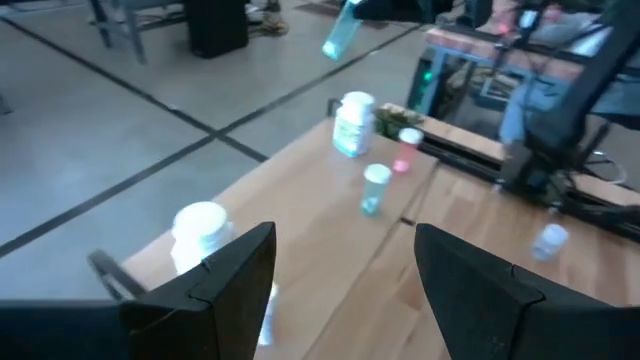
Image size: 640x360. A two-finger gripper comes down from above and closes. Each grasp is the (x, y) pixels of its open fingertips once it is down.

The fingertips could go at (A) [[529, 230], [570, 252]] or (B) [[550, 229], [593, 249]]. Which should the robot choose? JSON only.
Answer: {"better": "A", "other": "misses"}

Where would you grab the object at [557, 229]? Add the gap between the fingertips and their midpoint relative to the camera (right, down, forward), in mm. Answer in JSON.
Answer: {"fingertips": [[534, 235], [562, 249]], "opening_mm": 43, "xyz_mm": [374, 99, 529]}

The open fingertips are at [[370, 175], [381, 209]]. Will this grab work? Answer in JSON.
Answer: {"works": true}

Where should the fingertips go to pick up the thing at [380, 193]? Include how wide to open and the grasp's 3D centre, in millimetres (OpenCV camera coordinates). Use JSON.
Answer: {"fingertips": [[358, 184], [389, 198]], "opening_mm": 39, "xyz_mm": [60, 10, 374]}

